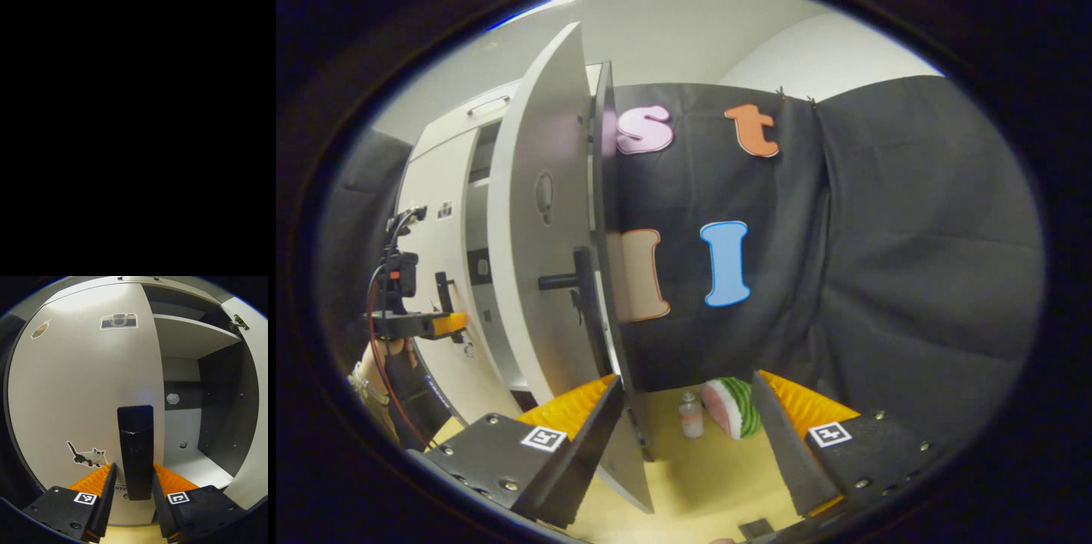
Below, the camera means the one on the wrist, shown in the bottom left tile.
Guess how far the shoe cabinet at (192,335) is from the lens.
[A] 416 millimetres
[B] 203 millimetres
B
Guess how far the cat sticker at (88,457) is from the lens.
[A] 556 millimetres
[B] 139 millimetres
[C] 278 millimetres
B
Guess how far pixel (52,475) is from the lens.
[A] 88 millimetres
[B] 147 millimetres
B
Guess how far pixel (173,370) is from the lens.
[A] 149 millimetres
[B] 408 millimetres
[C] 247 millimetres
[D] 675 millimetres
B
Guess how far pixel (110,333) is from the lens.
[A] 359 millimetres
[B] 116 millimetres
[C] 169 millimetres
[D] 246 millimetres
B
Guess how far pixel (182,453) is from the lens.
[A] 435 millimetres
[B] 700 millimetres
A
